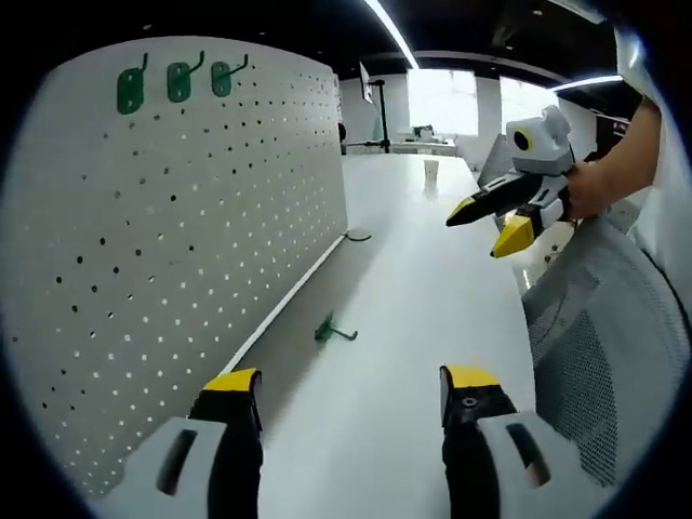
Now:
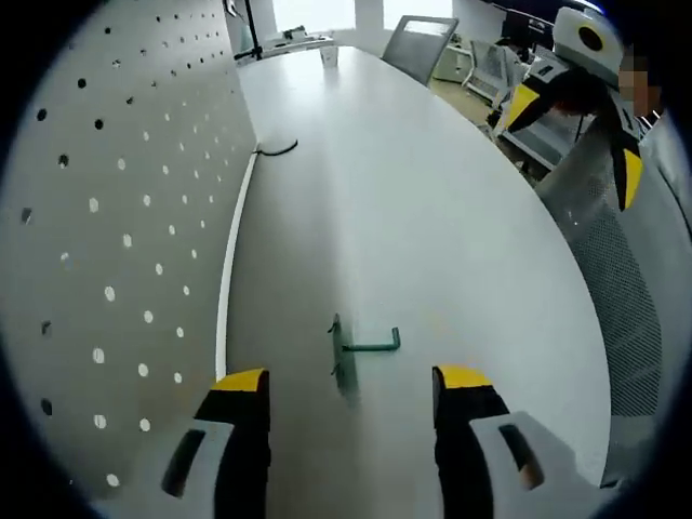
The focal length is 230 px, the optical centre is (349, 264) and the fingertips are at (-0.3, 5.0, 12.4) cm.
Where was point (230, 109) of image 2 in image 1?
[328, 186]
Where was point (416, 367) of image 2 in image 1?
[357, 351]
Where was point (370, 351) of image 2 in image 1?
[339, 334]
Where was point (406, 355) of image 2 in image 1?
[357, 344]
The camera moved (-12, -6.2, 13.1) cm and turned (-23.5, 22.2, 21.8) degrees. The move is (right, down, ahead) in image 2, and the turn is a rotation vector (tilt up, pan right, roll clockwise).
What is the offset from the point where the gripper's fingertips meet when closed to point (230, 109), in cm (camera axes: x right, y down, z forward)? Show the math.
In image 1: (328, 186)
Lens distortion: too large to triangulate
Depth ≈ 17.6 cm
Right of the camera ≈ -12.4 cm
Down from the camera ≈ -16.2 cm
From the fingertips = (right, down, depth) − fingertips = (-12.4, -16.2, 17.6) − (-0.3, 5.0, 12.4) = (-12.1, -21.2, 5.2) cm
Between the fingers? no
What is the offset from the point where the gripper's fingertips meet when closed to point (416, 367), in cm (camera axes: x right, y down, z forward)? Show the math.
In image 1: (357, 351)
Lens distortion: small
With the camera's turn undone = (357, 351) rotated by (23.5, -22.2, -21.8) degrees = (282, 264)
Shift in x = 282 − 416 = -134 px
Pixels from centre = 282 − 349 = -67 px
Depth = (focal length × move right − pixels from centre × move ahead) / shift = (230 × (-12) − (-67) × 13.1) / (-134) = (-2760 − (-877.7)) / (-134) = -1882.3 / (-134) = 14.0 cm
Right of the camera ≈ 4.6 cm
Down from the camera ≈ 7.0 cm
From the fingertips = (right, down, depth) − fingertips = (4.6, 7.0, 14.0) − (-0.3, 5.0, 12.4) = (4.9, 2.0, 1.6) cm
Between the fingers? no
